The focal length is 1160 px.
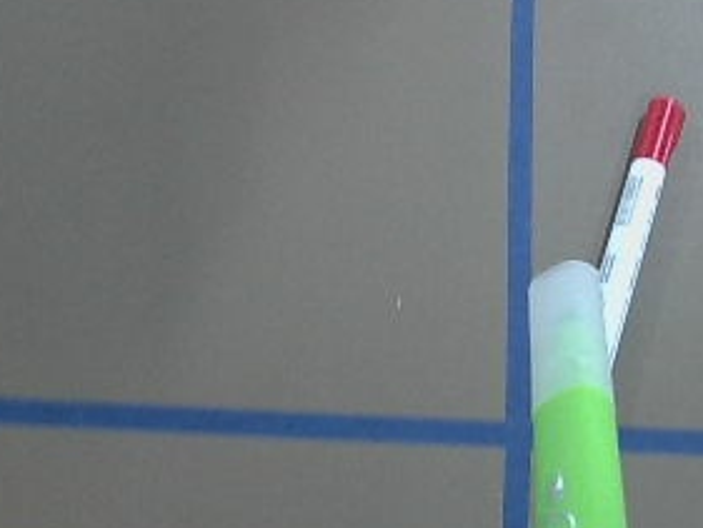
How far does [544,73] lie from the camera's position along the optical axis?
0.50m

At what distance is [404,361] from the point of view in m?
0.46

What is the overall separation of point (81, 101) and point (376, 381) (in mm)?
171

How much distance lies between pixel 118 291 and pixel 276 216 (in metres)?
0.07

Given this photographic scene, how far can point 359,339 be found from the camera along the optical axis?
18.37 inches

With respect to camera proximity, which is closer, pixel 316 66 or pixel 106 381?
pixel 106 381

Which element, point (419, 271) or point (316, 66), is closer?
point (419, 271)

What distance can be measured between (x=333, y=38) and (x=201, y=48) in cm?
5.6

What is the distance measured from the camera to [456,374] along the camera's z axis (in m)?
0.46

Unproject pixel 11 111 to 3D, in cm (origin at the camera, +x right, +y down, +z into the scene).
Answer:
(-13.8, -6.3, 50.3)

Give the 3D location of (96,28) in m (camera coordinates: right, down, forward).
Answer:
(-0.107, -0.100, 0.514)

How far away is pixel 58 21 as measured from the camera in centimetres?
51.6

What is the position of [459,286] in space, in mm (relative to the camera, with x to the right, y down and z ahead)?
(44, 9, 472)

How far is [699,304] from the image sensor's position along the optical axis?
1.532 feet

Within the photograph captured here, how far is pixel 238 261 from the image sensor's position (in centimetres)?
47.9

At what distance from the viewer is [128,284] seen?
18.79 inches

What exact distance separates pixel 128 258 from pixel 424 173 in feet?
0.41

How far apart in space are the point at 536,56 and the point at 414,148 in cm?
7.0

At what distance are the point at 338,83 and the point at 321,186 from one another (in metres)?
0.05

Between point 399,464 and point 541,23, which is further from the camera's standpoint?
point 541,23

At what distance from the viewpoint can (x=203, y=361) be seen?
1.529 feet
